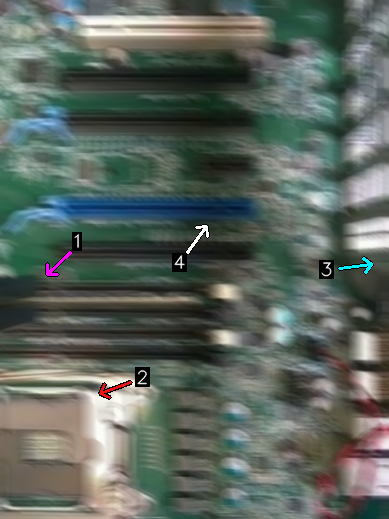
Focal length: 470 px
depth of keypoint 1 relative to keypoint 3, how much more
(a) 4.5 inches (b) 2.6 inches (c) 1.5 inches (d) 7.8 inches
(c)
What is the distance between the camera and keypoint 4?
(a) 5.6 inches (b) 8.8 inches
(b)
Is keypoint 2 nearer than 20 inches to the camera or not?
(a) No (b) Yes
(b)
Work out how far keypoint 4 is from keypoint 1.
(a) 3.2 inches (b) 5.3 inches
(a)
